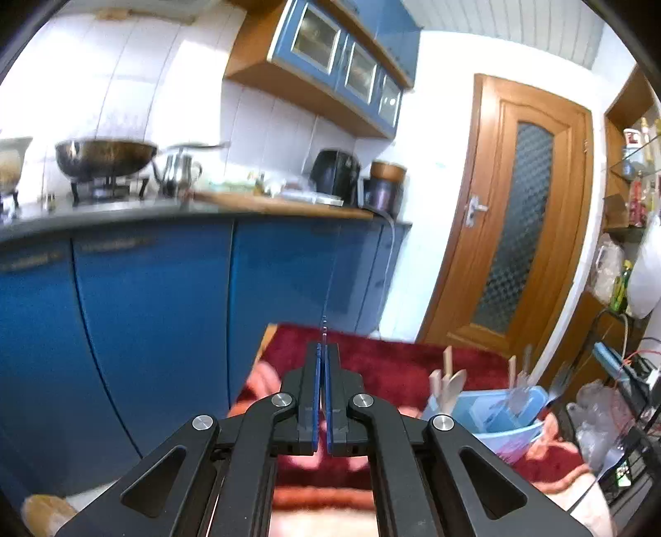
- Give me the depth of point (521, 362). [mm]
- 1193 mm.
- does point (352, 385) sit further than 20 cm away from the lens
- No.
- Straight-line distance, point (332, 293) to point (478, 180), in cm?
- 103.7 cm.
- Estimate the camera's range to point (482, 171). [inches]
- 44.6 in.
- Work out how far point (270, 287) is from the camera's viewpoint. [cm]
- 75.0 cm.
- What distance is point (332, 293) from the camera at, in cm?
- 107.4 cm.
